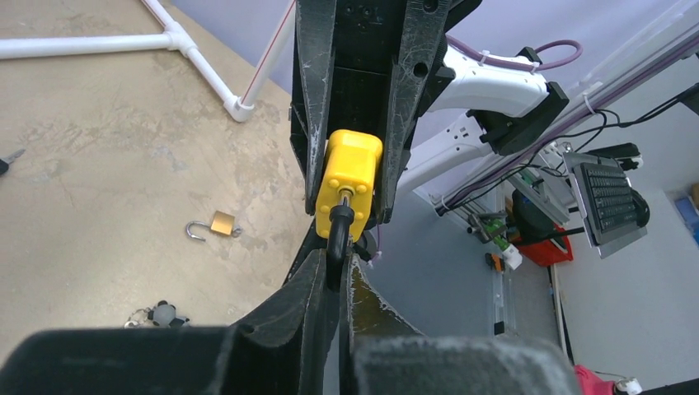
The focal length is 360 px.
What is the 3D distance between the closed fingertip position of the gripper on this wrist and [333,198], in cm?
2.9

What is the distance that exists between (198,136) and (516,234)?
1698 millimetres

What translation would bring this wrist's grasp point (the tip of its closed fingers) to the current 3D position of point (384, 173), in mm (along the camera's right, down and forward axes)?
(23, -38, 28)

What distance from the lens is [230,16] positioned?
0.781 metres

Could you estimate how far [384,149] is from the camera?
181 mm

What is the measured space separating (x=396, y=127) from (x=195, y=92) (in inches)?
24.55

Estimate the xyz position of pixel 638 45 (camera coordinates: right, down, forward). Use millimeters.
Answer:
(542, -297, 670)

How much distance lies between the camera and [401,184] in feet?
1.900

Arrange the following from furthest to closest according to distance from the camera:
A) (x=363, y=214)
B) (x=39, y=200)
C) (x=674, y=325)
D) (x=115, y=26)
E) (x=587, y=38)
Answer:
(x=674, y=325) > (x=587, y=38) > (x=115, y=26) > (x=39, y=200) > (x=363, y=214)

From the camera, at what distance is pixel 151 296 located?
1.520 ft

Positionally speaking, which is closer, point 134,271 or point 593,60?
point 134,271

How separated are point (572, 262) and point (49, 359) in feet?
11.020

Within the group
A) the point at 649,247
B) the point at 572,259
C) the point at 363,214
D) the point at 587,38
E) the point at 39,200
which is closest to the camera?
the point at 363,214

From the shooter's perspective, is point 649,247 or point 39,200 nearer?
point 39,200

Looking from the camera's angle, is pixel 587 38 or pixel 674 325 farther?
pixel 674 325

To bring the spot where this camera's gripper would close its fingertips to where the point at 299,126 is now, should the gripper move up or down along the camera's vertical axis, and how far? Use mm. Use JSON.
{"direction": "up", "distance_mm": 71}

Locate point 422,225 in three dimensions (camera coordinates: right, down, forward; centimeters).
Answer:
(16.7, 6.1, 87.9)

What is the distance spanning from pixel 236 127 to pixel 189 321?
38.0 centimetres

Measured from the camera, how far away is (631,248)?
2495 millimetres

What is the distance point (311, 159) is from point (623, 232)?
30.58 inches

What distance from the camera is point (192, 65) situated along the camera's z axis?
0.710 metres

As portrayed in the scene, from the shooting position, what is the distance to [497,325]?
840 millimetres

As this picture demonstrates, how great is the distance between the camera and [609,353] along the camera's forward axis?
2.257 metres

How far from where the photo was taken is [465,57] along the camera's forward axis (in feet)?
1.255

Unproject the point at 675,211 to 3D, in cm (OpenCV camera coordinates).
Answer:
(219.2, 7.1, 239.5)

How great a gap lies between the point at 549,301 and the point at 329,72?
3.039m

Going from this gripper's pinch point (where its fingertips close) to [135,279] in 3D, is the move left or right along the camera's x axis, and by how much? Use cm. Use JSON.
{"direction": "left", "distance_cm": 28.1}
